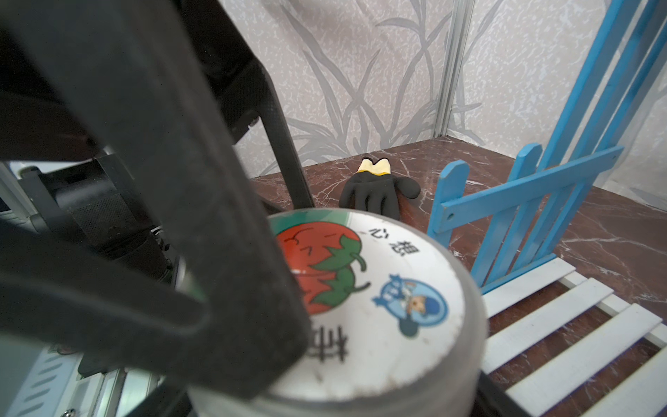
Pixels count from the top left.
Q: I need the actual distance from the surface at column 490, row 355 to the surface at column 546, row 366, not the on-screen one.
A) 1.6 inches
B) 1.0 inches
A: A)
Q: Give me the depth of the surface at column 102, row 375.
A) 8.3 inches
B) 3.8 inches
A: A)
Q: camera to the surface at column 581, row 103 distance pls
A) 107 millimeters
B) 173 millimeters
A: B)
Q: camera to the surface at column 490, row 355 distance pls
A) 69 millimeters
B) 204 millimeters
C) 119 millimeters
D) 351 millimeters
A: B)
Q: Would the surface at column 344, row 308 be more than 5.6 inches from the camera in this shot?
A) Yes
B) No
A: B)
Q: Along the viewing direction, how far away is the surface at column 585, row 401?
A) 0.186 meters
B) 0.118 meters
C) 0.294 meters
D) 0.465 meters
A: A)
